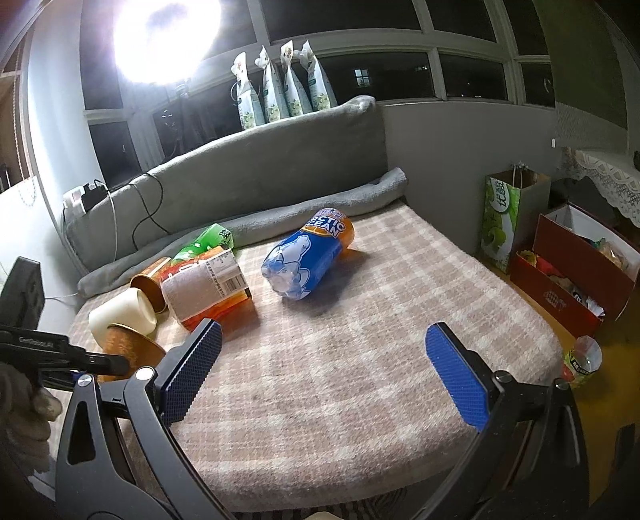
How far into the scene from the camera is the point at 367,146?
435 mm

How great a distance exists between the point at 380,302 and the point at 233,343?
16.4 cm

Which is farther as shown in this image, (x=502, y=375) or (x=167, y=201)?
(x=167, y=201)

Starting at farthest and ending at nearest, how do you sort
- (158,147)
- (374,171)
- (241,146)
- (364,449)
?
(158,147)
(374,171)
(241,146)
(364,449)

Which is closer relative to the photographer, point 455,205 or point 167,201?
point 167,201

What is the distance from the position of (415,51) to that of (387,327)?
4.702ft

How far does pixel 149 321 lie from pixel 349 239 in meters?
0.30

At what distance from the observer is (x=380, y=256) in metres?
0.32

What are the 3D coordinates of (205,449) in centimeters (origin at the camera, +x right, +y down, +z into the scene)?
(-9.8, 16.5, 14.0)

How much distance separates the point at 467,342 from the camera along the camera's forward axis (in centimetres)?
17.7

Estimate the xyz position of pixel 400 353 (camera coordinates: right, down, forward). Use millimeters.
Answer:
(68, 86, 192)

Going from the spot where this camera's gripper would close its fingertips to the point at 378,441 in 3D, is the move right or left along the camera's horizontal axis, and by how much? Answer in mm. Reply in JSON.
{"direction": "right", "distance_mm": 39}

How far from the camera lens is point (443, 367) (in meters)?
0.09

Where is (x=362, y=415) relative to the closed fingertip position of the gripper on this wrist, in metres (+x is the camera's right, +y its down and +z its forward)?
(0.030, 0.084, 0.025)

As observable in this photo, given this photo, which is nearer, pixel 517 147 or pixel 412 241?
pixel 412 241

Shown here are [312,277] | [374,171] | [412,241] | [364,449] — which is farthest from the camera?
[374,171]

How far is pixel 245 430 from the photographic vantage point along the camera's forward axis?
157 millimetres

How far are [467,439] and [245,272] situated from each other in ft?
1.15

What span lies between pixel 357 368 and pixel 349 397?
0.03 metres

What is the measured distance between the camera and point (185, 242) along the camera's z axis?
0.43 m

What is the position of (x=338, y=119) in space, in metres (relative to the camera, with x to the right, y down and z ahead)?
(0.030, -0.243, 0.403)

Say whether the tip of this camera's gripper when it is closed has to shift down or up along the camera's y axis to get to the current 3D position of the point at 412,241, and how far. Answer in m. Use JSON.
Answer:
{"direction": "up", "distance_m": 0.053}

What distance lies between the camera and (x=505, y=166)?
19.53 inches

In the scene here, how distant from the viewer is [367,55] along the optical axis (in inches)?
37.09

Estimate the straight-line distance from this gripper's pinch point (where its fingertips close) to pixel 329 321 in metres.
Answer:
0.12

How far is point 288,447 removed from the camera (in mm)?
141

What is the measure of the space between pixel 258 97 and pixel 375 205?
41.3 centimetres
